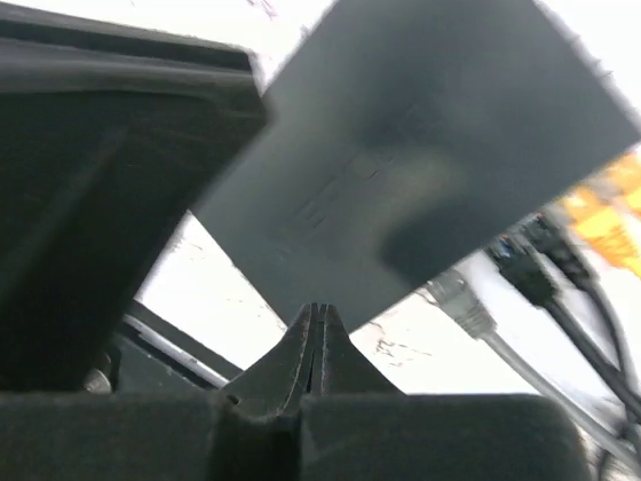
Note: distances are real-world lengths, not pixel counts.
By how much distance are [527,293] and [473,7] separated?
103 millimetres

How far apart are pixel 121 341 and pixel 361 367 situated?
27.0 cm

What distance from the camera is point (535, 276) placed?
0.17 m

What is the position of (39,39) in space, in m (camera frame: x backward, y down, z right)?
(-0.069, -0.030, -0.042)

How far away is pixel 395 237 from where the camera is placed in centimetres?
17.4

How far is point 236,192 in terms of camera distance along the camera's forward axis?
0.20 metres

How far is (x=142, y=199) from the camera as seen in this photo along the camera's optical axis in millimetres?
84

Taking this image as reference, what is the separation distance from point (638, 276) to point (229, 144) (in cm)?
14.9

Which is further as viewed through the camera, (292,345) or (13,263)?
(292,345)

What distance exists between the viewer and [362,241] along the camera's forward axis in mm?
181

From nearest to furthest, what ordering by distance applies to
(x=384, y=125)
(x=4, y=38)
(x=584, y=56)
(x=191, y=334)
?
1. (x=4, y=38)
2. (x=584, y=56)
3. (x=384, y=125)
4. (x=191, y=334)

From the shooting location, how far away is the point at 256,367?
0.306 feet

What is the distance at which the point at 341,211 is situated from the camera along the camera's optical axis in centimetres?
18.0

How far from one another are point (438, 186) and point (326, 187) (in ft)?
0.14

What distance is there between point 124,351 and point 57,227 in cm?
27.2

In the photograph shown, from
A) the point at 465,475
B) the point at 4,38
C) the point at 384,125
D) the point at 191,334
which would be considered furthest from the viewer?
the point at 191,334

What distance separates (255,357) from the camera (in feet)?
0.87

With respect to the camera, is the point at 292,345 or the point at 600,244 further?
the point at 600,244

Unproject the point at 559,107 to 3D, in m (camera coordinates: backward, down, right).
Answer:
(-0.138, -0.042, 0.075)

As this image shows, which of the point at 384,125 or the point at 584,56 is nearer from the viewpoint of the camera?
the point at 584,56

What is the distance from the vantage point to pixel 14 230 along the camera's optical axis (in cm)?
6.8

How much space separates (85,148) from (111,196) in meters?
0.01

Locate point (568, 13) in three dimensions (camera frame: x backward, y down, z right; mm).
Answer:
(-147, -76, 82)
